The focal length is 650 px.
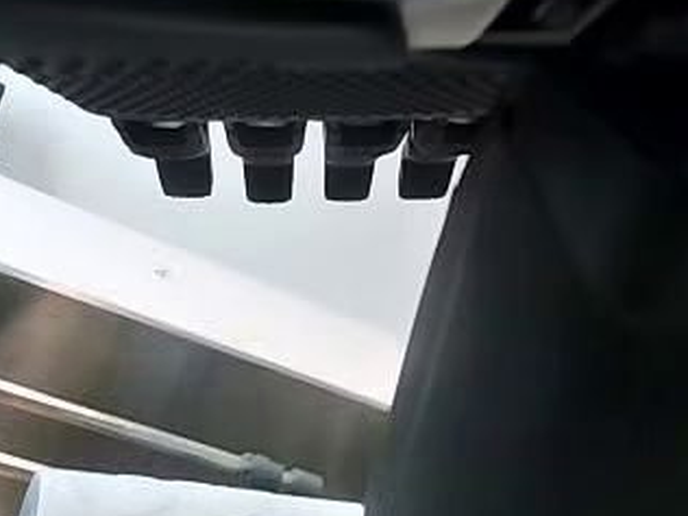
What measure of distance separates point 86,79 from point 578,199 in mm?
45

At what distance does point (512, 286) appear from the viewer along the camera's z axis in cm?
5.1

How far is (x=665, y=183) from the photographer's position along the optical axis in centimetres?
4.2

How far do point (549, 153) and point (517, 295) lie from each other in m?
0.011

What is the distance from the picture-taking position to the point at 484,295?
0.054 meters

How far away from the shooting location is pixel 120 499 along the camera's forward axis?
0.590ft

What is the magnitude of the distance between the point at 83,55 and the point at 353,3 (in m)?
0.024

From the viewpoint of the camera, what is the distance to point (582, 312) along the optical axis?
0.046 metres

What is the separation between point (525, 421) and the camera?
0.164 ft

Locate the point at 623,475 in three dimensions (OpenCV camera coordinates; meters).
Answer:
(0.019, 0.015, 0.046)

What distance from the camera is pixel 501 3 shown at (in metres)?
0.050

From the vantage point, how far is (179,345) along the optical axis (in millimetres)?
423

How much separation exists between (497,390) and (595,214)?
0.016 metres

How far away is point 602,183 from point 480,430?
0.021 metres

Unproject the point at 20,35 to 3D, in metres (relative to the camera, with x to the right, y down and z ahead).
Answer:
(-0.026, -0.018, 0.052)

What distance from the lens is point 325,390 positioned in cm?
46.1

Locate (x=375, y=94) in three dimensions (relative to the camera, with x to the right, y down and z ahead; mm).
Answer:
(3, -16, 65)
